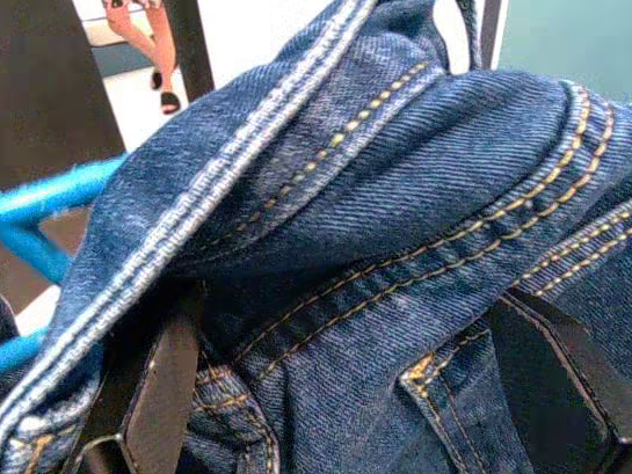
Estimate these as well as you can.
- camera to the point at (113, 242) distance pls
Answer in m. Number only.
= 0.077
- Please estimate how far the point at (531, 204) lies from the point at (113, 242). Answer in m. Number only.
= 0.077
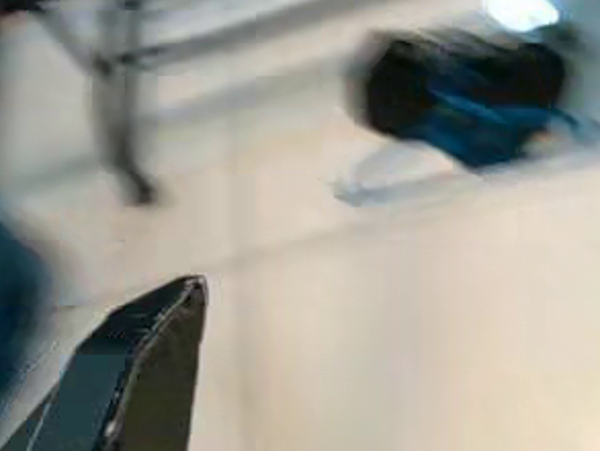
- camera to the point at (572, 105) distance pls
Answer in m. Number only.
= 0.991
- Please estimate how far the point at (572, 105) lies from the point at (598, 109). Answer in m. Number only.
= 0.033
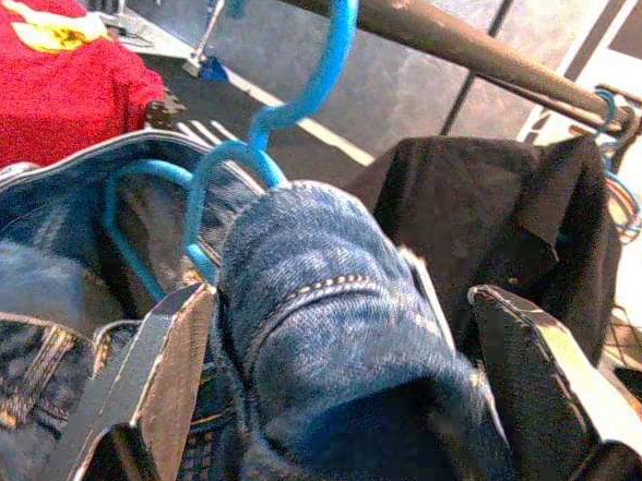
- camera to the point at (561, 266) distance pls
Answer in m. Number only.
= 0.558
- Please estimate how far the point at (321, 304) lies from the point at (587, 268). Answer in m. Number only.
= 0.548
